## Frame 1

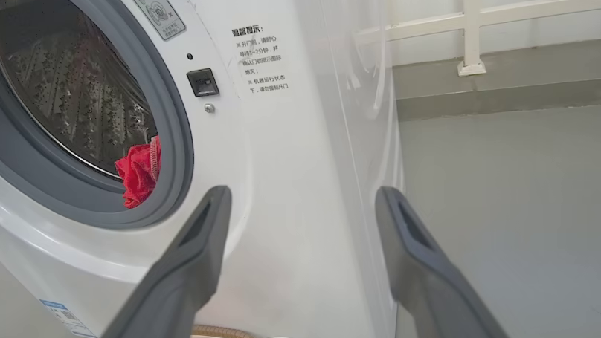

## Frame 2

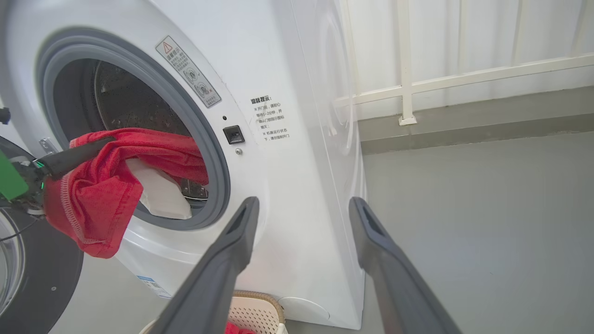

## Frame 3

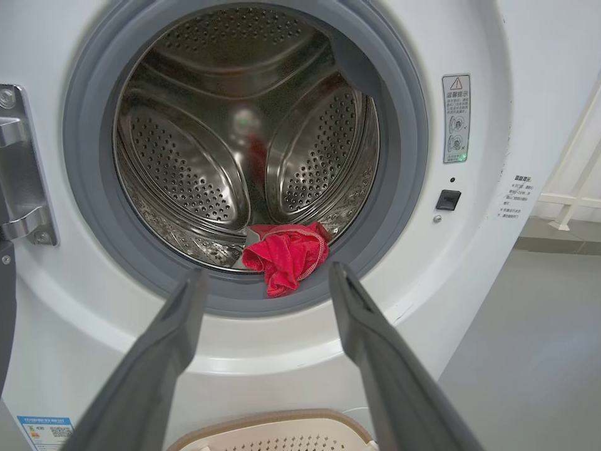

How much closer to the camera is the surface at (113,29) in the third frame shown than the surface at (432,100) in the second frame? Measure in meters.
0.761 m

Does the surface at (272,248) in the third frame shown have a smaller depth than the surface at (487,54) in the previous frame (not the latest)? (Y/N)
Y

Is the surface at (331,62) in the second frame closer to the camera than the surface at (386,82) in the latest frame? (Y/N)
N

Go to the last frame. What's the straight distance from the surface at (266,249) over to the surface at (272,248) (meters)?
0.007 m

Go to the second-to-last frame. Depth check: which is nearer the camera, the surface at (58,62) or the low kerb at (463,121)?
the surface at (58,62)

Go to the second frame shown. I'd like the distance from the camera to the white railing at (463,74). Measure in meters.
0.811 m

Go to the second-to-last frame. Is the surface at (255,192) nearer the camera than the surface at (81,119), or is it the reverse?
the surface at (255,192)

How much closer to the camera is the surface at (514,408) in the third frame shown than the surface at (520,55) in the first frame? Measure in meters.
0.310 m

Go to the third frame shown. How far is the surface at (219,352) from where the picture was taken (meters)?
0.365 m

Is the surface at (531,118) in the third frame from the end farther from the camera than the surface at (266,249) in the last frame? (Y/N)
Y

